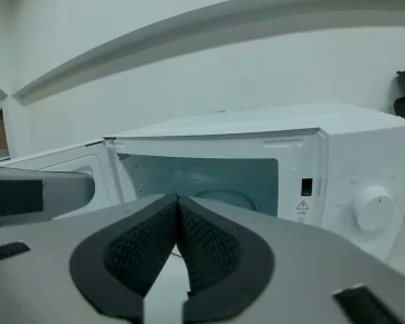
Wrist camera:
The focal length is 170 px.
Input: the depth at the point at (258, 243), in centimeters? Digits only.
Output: 6.5
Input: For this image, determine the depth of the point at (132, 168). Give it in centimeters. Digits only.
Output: 37.2
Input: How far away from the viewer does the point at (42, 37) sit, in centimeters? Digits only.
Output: 78.2
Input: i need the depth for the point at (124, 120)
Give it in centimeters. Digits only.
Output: 102.9
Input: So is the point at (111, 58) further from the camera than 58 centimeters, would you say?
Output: yes
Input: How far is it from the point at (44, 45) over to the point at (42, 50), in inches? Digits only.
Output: 2.0
